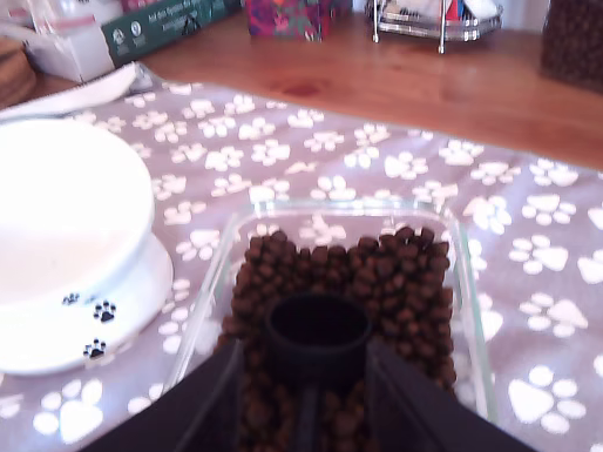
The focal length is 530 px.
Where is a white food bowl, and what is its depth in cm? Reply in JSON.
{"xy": [34, 209], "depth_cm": 32.6}
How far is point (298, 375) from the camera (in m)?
0.210
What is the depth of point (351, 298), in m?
0.238
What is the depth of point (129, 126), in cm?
50.0
